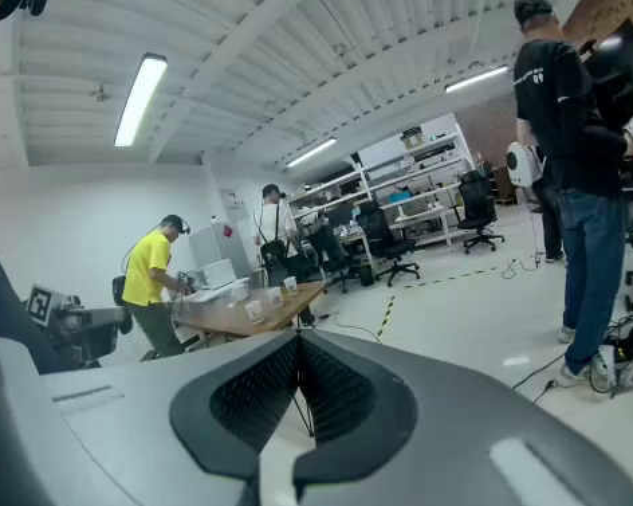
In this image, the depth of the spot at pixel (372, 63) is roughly 73.8 in.
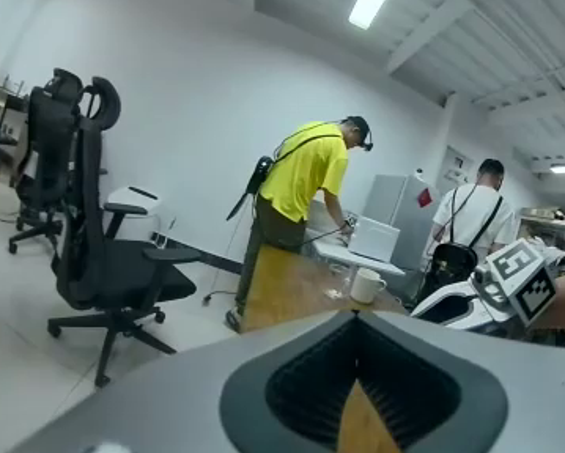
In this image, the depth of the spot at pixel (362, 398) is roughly 14.5 in.
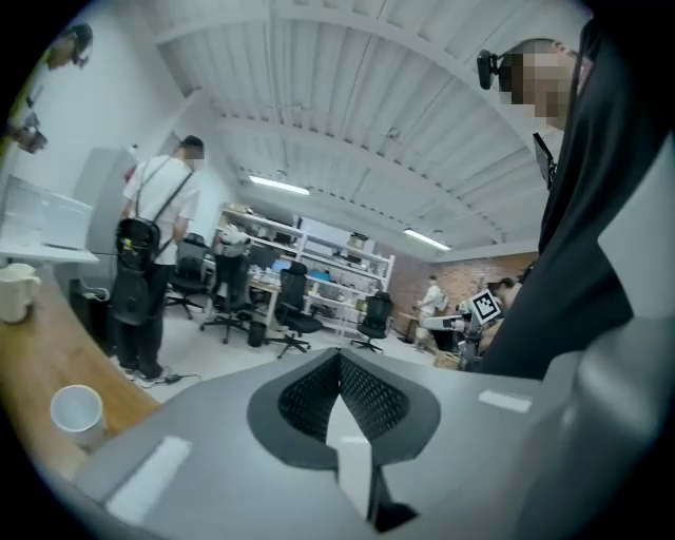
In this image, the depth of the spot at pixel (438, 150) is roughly 56.7 in.
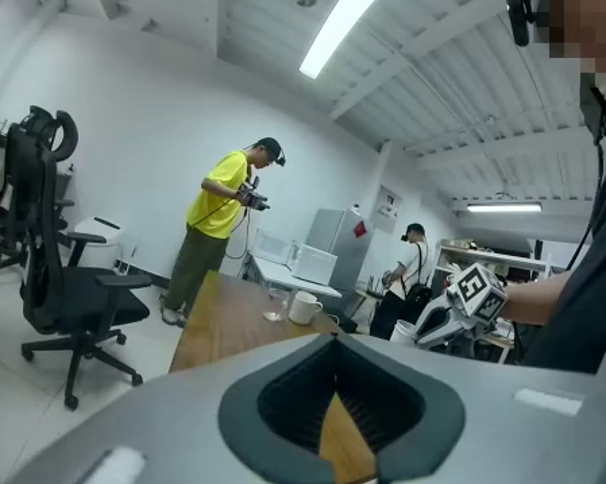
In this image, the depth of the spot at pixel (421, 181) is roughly 110.9 in.
